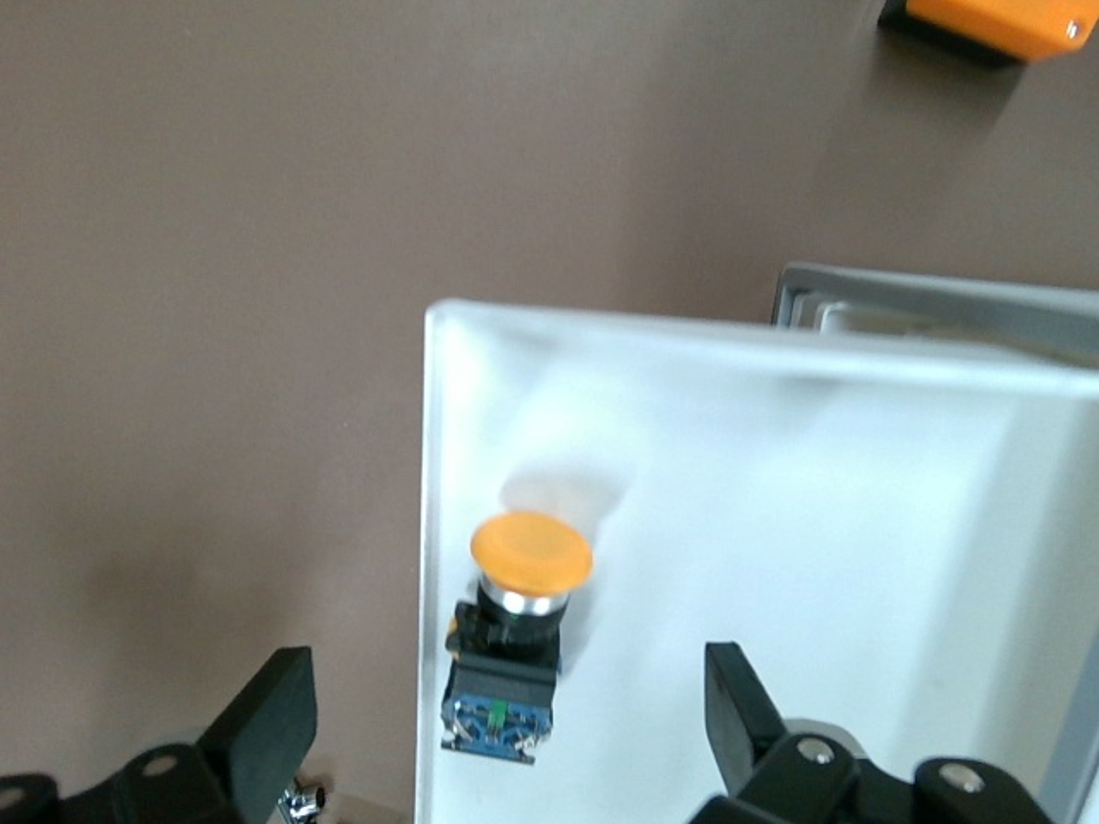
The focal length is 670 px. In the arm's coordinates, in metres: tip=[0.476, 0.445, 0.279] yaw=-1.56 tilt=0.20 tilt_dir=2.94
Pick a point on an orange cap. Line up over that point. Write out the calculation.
Orange cap: pixel (528, 553)
Spot straight below the gripper: (522, 564)
Error right in the picture ≈ 0.001 m
Error up in the picture ≈ 0.000 m
Picture right, in the arm's axes = (cos(yaw), sin(yaw)) = (cos(-1.56), sin(-1.56)) = (0.011, -1.000)
Picture up, in the arm's axes = (-sin(yaw), cos(yaw)) = (1.000, 0.011)
Move = error right * picture right + error up * picture up = 0.001 * (0.011, -1.000) + 0.000 * (1.000, 0.011) = (0.000, -0.001) m
New position = tip + move = (0.476, 0.445) + (0.000, -0.001) = (0.476, 0.444) m
Length of the move = sqrt(0.000^2 + (-0.001)^2) = 0.001 m
Already lined up (within 0.02 m)? 0.001 < 0.02, so yes
